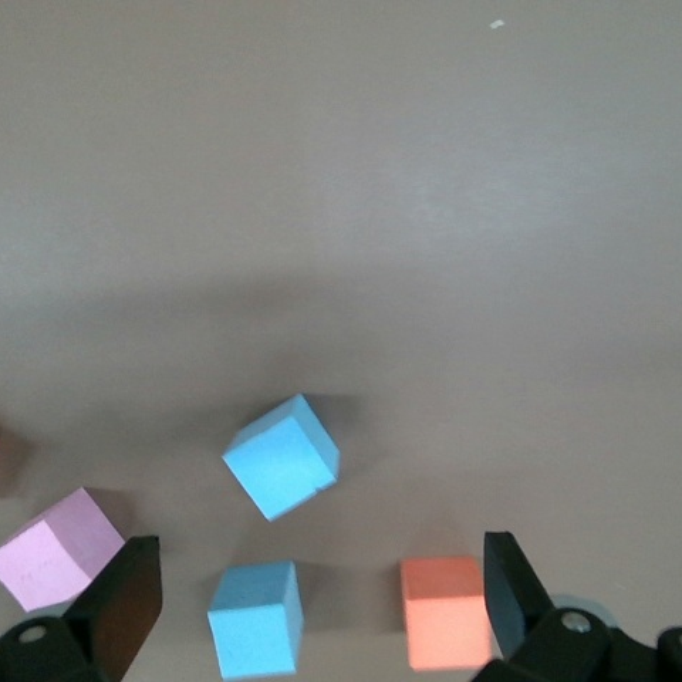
Query: In an image editor, if I drag the gripper horizontally until it overlaps the orange cube at (448, 628), which direction, left or right, do I drag? Format: JSON
Result: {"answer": "right"}
Query: To guide a person at the camera from the orange cube at (448, 628) to the pink block at (53, 557), do I say go left or right? Format: JSON
Result: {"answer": "left"}
